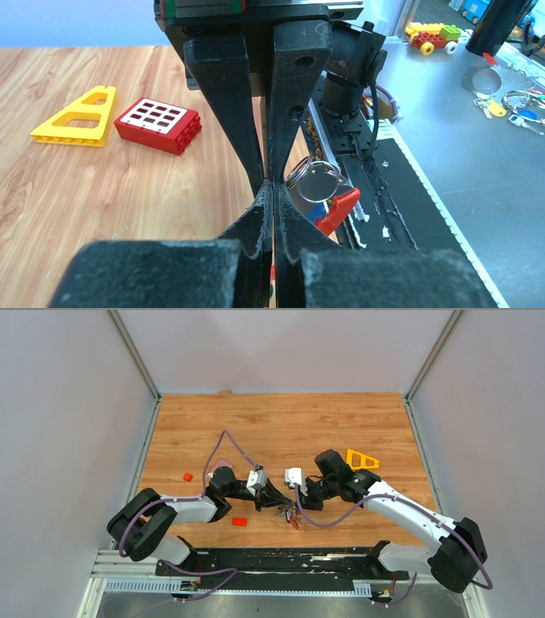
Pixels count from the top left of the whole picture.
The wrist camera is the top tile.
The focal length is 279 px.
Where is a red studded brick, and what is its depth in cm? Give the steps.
Location: (156, 125)
Opposite edges: (121, 116), (195, 135)
Apparent span = sqrt((195 - 121)^2 + (135 - 116)^2) = 76 px
Actual span: about 10.3 cm
Depth = focal length * actual span / apparent span = 279 * 10.3 / 76 = 37.8 cm
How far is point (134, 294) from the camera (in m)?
0.03
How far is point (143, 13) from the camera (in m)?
0.60
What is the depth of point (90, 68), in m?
0.52
